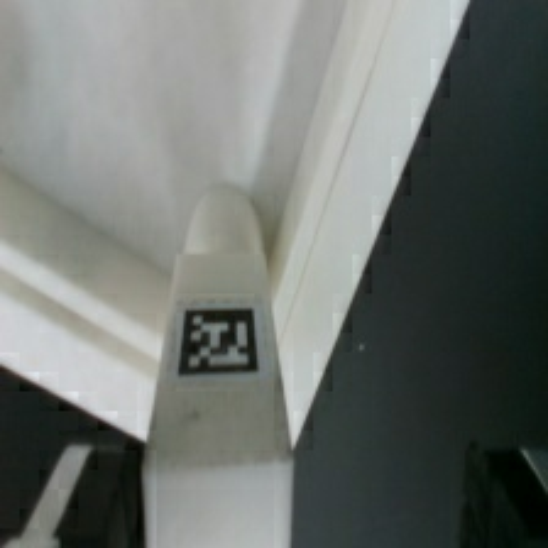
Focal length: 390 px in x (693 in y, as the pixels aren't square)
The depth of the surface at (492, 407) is 8.3 in.
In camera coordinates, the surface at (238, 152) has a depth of 6.1 in.
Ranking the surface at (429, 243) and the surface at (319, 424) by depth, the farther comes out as the surface at (319, 424).
